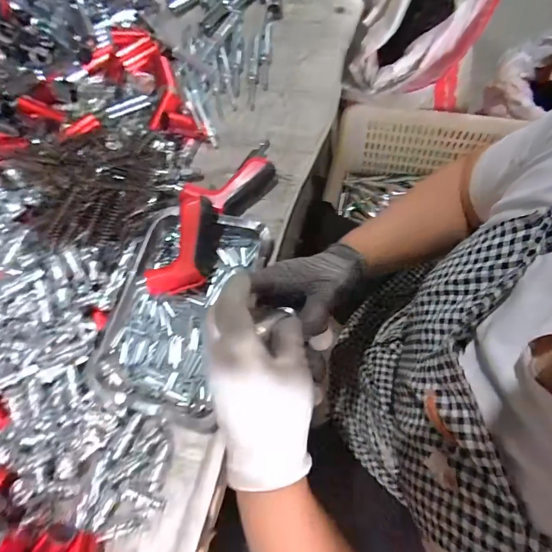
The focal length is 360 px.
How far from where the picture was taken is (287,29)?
634mm

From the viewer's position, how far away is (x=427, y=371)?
0.933ft

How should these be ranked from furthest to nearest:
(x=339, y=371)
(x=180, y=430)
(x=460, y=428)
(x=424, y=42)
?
1. (x=424, y=42)
2. (x=339, y=371)
3. (x=180, y=430)
4. (x=460, y=428)

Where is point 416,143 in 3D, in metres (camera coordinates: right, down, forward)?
(0.402, -0.377, 1.006)

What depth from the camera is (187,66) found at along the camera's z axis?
0.60 meters

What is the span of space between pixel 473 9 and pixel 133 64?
656 millimetres

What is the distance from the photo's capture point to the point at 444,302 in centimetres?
30.5

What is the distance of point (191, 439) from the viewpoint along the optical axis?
0.42m

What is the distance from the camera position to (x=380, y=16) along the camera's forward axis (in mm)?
752

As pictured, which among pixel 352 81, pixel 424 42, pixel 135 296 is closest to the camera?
pixel 135 296

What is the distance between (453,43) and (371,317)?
60.0 cm

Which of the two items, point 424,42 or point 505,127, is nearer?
point 424,42

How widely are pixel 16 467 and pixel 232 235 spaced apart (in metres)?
0.36

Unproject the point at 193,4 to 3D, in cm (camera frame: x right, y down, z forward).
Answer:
(-15.5, -51.4, 68.6)

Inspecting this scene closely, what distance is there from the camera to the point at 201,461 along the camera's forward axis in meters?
0.41

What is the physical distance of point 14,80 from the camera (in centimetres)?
64.2

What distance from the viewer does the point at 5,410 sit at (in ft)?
1.35

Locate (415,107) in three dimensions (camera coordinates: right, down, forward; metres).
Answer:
(0.362, -0.436, 0.919)

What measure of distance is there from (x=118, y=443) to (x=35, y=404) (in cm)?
10.0

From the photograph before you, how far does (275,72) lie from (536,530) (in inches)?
25.48

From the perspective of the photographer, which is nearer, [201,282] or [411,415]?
[411,415]

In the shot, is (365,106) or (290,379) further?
(365,106)

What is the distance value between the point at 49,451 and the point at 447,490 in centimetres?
42.3
